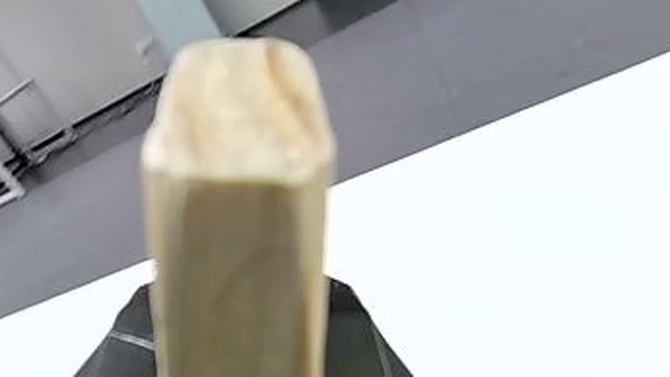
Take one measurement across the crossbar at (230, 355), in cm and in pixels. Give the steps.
True span ≈ 1.6 cm
Edges: (156, 355), (323, 355)
Span in the image = 323 - 156 = 167 px
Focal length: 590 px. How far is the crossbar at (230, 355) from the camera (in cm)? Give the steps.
Distance = focal length * true span / span in the image = 590 * 1.6 / 167 = 5.7 cm
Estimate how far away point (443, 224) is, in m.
0.345
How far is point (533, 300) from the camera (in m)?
0.263
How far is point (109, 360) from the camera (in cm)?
7.0
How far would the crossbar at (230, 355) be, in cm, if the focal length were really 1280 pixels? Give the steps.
Distance = focal length * true span / span in the image = 1280 * 1.6 / 167 = 12.3 cm
